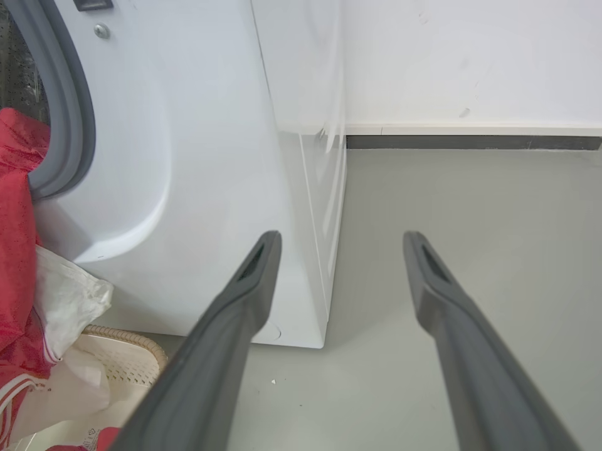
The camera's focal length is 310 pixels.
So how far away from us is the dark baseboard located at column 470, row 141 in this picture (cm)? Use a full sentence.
Measured from the camera, the dark baseboard located at column 470, row 141 is 78 cm away.

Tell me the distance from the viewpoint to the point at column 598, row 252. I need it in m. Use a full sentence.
The point at column 598, row 252 sits 0.52 m from the camera.

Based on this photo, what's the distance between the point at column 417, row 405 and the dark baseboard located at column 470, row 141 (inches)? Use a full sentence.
Taking depth into account, the point at column 417, row 405 and the dark baseboard located at column 470, row 141 are 26 in apart.

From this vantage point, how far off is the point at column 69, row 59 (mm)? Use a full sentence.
The camera sees the point at column 69, row 59 at a depth of 217 mm.

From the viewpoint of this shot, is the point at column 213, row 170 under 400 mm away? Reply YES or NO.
YES.

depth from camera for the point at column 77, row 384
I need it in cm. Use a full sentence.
The point at column 77, row 384 lies at roughly 45 cm from the camera.

